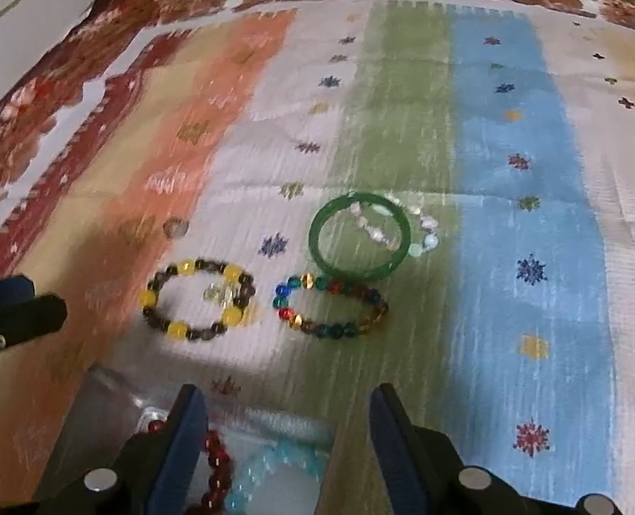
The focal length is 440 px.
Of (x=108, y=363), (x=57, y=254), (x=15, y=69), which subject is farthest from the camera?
(x=15, y=69)

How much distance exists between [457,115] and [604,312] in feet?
0.760

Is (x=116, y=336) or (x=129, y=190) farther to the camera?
(x=129, y=190)

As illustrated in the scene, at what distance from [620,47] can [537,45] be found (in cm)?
14.7

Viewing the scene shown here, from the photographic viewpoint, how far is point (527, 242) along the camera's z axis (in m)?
0.295

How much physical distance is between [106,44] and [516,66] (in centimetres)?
69.3

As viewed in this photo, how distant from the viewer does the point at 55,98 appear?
1.970 feet

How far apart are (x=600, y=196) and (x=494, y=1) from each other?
42.4 centimetres

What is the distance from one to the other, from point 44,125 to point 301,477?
0.623 meters

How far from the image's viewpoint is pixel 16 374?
0.287 m

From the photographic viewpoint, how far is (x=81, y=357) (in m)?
0.289

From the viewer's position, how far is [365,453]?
0.231 meters

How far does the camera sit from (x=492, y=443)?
0.217 m

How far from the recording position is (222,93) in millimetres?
484

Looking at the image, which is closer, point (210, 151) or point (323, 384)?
point (323, 384)

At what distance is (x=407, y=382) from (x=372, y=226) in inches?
4.91

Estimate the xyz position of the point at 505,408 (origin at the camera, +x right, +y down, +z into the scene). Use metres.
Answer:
(0.112, 0.086, 0.228)

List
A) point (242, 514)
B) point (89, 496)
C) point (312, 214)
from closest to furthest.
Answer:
point (89, 496) < point (242, 514) < point (312, 214)

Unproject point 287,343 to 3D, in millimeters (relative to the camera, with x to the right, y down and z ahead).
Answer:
(-19, 56, 281)

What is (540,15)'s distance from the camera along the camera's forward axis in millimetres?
516

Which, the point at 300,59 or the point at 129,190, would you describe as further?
the point at 300,59

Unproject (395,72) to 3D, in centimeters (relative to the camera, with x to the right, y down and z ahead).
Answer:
(8.9, -20.9, 45.5)

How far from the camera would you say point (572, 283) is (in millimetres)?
269
